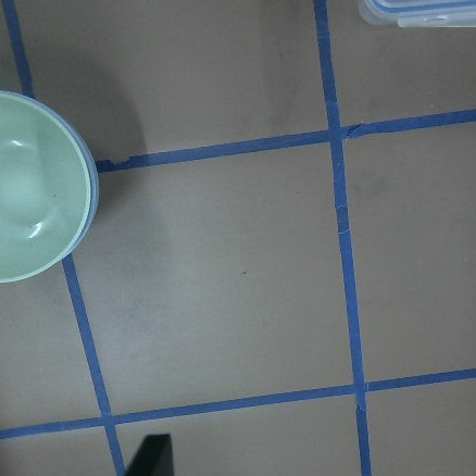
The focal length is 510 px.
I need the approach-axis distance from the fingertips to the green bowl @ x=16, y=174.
27.0 centimeters

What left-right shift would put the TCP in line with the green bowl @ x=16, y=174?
Left by 23.6 centimeters

